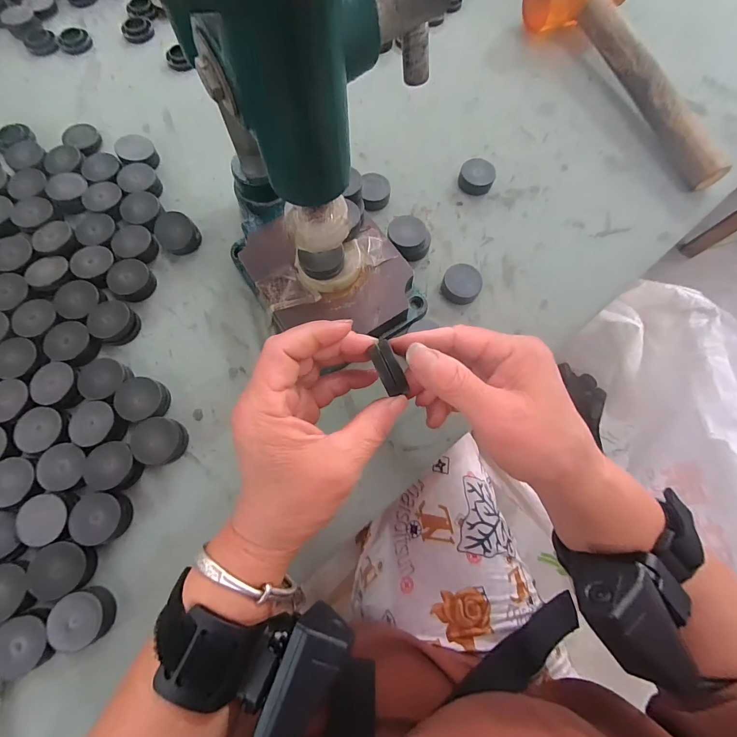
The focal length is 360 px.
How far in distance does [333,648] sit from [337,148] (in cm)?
25.2

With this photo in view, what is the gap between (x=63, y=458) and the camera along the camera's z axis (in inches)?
10.05

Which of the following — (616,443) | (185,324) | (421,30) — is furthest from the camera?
(616,443)

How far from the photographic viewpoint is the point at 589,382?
683 mm

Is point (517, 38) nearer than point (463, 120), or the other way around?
point (463, 120)

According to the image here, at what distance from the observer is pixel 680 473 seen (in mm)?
408

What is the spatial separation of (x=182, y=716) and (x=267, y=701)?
3.8 cm

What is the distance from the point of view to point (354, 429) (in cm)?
18.8

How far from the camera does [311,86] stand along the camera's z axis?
0.474ft

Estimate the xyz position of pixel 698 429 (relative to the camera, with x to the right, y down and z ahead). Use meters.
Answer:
(0.360, 0.066, 0.394)

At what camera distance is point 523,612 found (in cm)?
30.3

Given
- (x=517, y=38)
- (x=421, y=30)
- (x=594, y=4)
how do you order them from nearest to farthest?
1. (x=421, y=30)
2. (x=594, y=4)
3. (x=517, y=38)

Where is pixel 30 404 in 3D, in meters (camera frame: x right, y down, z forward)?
(-0.249, 0.026, 0.265)

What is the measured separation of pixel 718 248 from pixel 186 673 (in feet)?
5.480

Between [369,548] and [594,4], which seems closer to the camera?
[369,548]

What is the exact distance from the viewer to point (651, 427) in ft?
1.493

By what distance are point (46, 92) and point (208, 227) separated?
0.835ft

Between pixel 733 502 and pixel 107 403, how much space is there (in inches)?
22.40

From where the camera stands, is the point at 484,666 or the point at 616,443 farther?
the point at 616,443

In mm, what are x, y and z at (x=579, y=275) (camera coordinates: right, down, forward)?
(192, -85, 328)

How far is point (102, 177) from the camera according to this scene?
1.089 feet

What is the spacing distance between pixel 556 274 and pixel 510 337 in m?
0.173

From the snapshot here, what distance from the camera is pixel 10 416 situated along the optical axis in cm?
26.1
